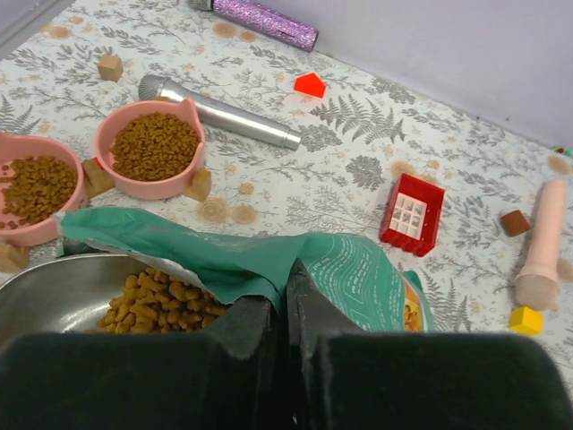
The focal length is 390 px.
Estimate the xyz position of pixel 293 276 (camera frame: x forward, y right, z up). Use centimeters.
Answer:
(12.2, 0.2, -1.9)

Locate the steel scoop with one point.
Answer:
[29,304]

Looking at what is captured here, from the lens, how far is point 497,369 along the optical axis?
32 mm

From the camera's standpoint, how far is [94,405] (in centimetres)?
3.0

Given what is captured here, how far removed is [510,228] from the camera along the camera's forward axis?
0.550 meters

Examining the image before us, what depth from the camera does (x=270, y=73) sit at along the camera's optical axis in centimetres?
63.5

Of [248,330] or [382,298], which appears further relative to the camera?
[382,298]

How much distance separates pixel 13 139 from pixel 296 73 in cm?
41.6

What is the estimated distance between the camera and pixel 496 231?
0.559m

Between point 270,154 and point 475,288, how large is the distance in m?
0.331

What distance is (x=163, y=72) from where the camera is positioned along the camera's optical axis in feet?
1.956

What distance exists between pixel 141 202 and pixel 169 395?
0.484 metres

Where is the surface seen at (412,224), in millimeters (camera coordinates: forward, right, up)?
(535, 174, -13)

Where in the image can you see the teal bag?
[333,269]

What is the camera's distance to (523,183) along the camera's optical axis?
0.616 meters

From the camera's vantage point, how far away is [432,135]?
63.1 cm

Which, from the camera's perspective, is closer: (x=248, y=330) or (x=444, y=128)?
(x=248, y=330)

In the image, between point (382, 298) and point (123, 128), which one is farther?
point (123, 128)

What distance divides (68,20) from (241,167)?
38.6cm
